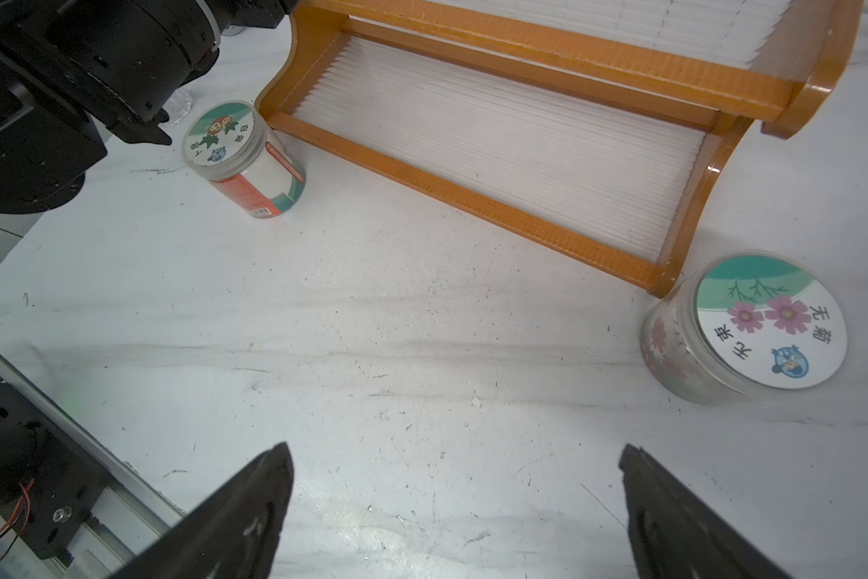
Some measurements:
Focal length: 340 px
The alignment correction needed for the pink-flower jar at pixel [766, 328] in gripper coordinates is 0.18 meters right and 0.03 meters down.
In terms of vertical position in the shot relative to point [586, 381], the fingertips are further down.
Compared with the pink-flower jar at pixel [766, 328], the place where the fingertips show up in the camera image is lower.
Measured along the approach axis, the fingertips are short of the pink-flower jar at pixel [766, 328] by 0.10 meters.
